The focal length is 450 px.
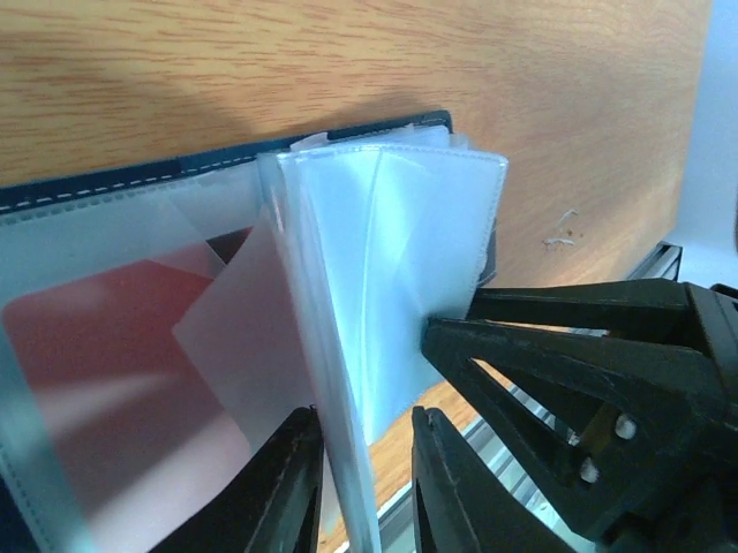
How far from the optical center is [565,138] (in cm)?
24.6

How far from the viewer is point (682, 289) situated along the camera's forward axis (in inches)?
6.06

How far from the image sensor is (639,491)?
0.394 feet

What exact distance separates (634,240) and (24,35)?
44.8 cm

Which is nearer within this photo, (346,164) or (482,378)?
(346,164)

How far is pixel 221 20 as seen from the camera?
97mm

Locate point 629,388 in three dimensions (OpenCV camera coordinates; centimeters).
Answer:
(6.8, 3.0, 11.5)

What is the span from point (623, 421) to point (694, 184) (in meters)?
0.559

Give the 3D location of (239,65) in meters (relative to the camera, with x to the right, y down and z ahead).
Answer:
(-0.029, -0.047, 0.101)

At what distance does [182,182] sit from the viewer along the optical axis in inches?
3.81

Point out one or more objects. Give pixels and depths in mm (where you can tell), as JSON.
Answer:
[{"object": "red credit card", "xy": [104, 345], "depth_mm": 91}, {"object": "clear sleeves", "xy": [392, 265]}]

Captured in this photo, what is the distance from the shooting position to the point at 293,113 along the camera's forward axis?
4.51 inches

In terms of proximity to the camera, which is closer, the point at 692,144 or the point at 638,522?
the point at 638,522

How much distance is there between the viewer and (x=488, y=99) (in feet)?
0.594

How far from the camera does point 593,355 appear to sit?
124 millimetres

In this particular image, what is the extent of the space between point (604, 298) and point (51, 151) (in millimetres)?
158

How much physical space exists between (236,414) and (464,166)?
0.102 meters

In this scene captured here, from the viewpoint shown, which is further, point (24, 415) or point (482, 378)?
point (482, 378)
